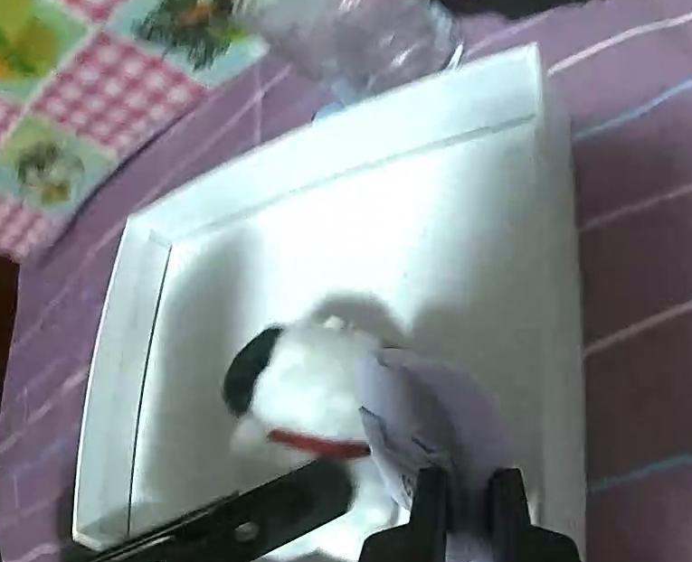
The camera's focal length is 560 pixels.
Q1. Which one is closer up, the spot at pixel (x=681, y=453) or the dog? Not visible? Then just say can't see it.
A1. The spot at pixel (x=681, y=453).

